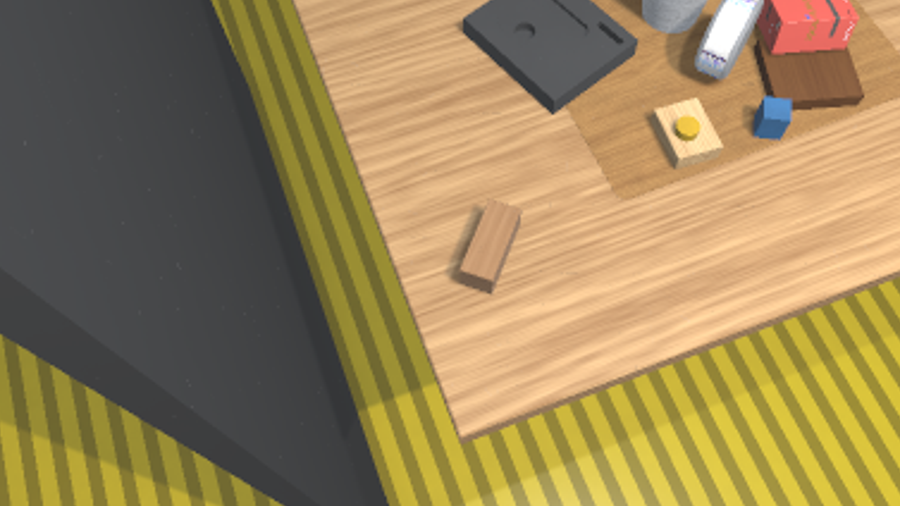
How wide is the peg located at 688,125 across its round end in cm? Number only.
2.3
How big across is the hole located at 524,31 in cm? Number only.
2.3
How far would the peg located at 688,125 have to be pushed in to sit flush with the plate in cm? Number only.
1.0
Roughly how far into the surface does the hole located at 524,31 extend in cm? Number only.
1.0
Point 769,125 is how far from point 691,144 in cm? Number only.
8.2
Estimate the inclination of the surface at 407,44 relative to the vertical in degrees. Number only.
90
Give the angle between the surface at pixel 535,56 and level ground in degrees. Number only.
0
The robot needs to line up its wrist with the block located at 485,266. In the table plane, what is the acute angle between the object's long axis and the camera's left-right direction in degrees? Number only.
69
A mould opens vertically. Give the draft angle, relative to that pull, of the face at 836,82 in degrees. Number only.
90
